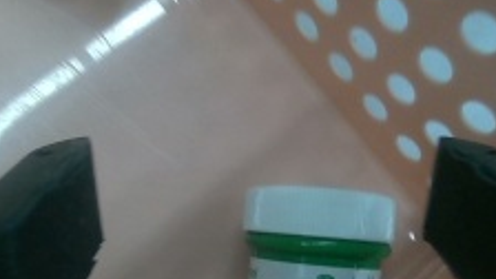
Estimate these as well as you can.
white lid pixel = <319, 213>
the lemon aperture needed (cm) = not in this picture
